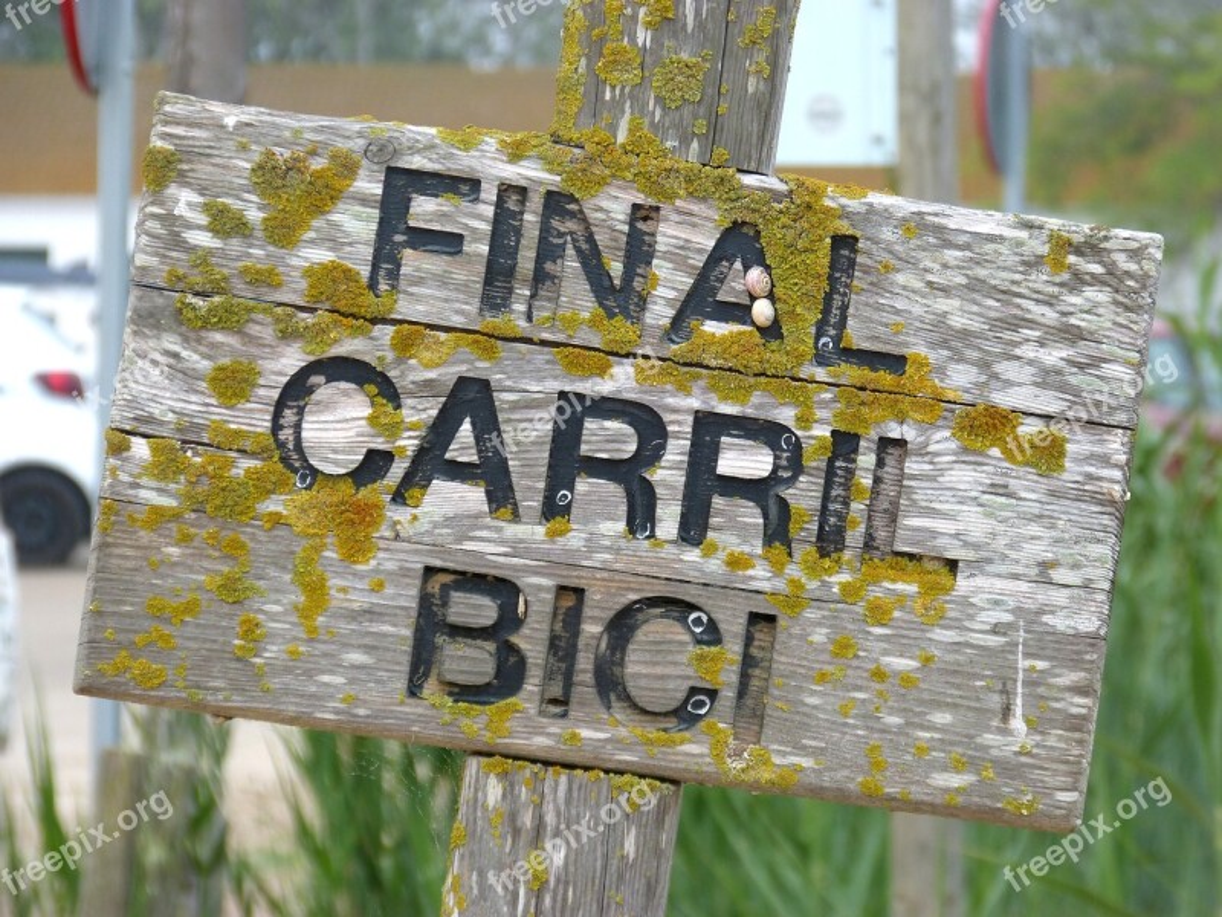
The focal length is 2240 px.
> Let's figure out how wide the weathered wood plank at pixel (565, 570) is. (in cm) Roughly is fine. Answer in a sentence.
It's about 46 cm across.
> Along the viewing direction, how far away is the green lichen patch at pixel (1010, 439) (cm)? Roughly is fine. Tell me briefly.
Approximately 103 cm.
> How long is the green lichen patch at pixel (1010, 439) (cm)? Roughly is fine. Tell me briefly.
Around 5 cm long.
